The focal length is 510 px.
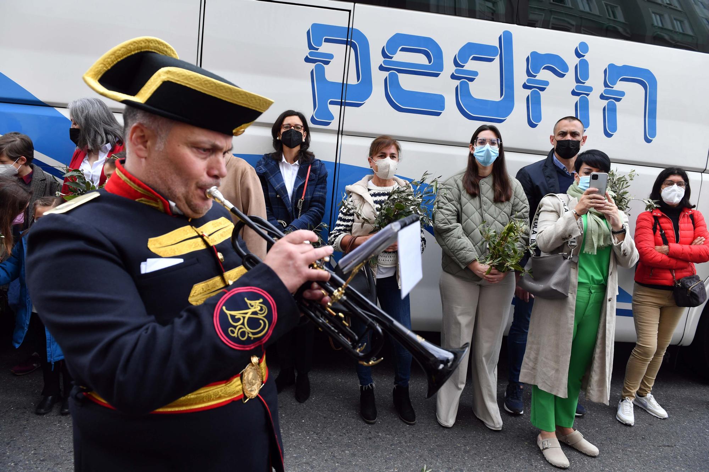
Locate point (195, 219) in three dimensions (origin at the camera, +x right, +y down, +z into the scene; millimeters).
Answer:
(-456, -47, 1456)

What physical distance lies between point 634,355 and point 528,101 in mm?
2200

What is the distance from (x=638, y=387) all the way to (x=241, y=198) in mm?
3444

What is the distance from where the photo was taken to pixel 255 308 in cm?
113

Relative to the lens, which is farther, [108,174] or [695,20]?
[695,20]

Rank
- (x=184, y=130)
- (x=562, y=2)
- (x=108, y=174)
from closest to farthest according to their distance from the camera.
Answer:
(x=184, y=130)
(x=108, y=174)
(x=562, y=2)

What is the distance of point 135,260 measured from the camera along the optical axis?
47.4 inches

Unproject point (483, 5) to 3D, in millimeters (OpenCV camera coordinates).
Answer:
(1024, -1828, 4027)

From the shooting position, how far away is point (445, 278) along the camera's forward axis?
3729mm

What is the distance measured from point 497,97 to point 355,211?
5.11 ft

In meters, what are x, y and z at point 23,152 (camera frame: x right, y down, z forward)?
(-2.32, -0.58, 3.57)

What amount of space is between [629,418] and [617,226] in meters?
1.65

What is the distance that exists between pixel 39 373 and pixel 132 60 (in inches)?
145

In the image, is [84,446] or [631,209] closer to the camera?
[84,446]

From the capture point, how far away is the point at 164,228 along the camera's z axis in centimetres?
132

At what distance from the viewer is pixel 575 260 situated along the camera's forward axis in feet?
10.9

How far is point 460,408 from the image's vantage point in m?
3.98

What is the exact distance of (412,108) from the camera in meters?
4.01

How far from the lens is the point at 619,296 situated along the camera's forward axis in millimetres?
4363

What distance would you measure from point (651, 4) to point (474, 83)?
1719mm

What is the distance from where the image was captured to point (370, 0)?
3.89 m

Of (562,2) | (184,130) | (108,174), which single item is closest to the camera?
(184,130)
